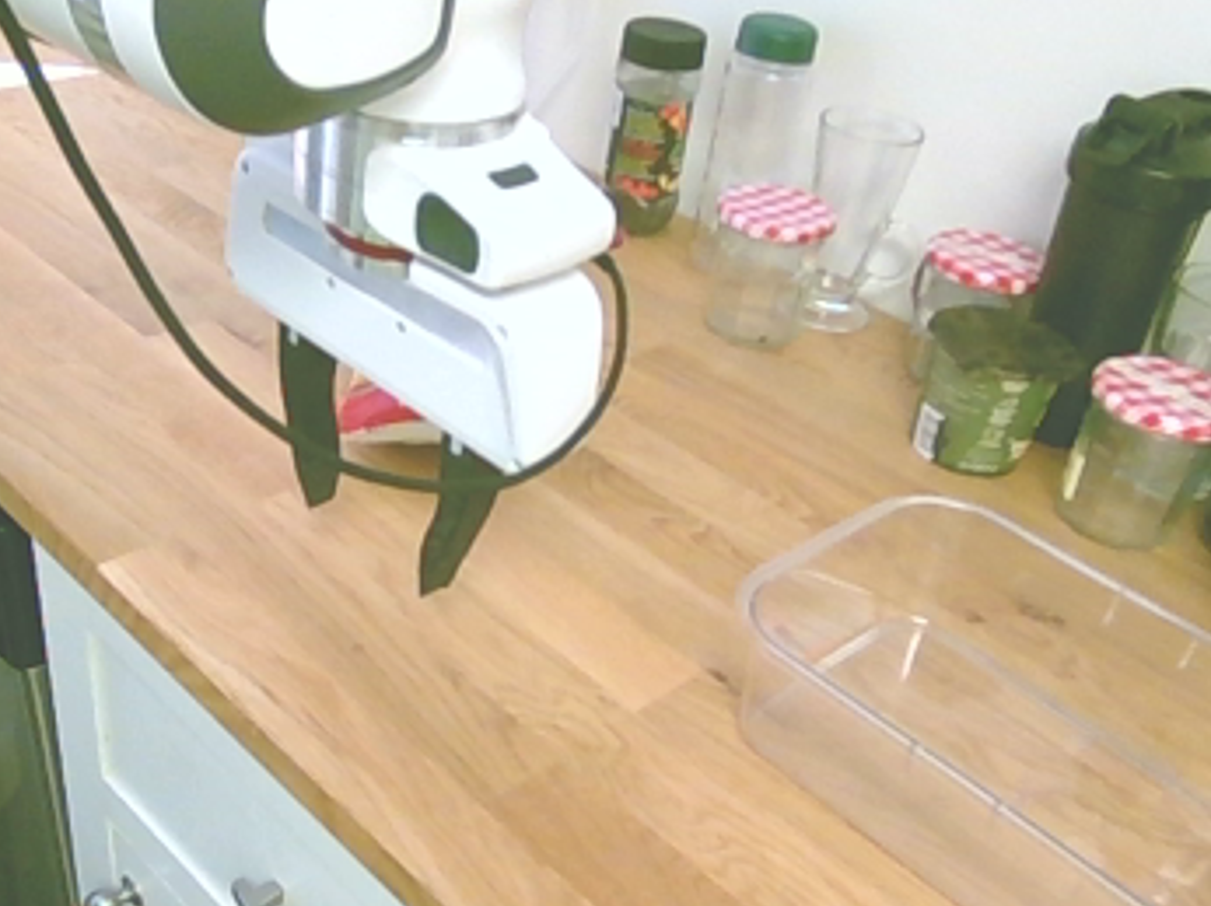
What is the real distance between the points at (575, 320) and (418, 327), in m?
0.070
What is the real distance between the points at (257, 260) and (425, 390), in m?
0.114
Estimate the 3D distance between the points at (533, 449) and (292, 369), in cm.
16.0
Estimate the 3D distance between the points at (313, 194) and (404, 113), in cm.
5.6
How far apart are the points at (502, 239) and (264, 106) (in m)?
0.102
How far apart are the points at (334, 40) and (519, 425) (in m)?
0.163
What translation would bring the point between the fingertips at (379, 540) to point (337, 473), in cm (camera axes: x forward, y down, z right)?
1.6, -3.3, -2.2
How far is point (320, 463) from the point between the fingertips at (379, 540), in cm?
4.8
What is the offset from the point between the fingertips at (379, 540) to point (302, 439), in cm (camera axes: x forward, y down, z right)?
-0.5, -4.9, -3.7
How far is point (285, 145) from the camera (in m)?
0.584
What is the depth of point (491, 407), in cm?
53.3
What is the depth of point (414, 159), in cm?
49.3
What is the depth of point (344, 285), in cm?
57.1
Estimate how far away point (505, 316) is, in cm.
49.9
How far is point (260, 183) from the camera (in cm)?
58.6
